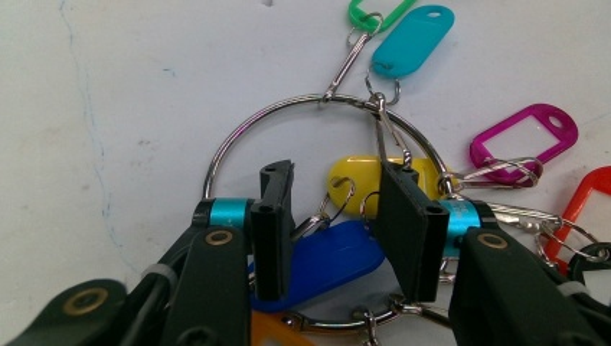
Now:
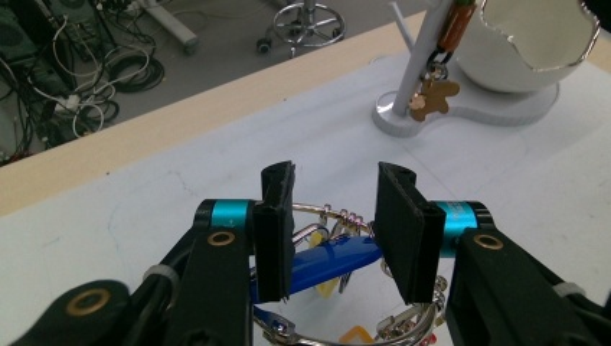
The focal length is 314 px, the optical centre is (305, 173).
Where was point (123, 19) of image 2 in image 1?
out of view
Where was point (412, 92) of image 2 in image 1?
out of view
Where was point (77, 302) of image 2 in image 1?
on the gripper
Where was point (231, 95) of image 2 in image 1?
out of view
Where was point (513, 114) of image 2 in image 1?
out of view
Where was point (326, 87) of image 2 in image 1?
out of view
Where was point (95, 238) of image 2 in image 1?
[38, 24]
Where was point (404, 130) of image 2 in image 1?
out of view
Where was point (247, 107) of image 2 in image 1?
out of view
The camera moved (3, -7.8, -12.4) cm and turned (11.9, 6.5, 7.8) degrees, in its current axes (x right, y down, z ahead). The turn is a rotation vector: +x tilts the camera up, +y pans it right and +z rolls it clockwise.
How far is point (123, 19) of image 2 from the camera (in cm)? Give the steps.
Same point in image 1: out of view, so can't triangulate
Estimated depth ≈ 152.2 cm
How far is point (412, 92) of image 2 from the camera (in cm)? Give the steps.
Same point in image 1: out of view, so can't triangulate
Estimated depth ≈ 30.7 cm
